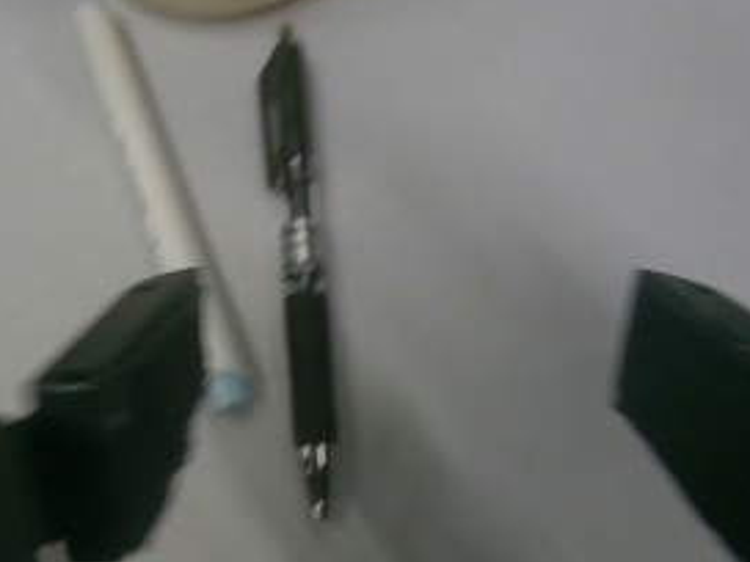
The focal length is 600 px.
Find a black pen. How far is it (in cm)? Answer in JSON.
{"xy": [304, 276], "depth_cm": 15.7}
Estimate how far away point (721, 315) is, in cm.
7.8
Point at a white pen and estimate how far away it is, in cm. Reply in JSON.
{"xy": [158, 194], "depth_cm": 16.5}
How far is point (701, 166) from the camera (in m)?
0.18
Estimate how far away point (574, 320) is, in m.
0.16
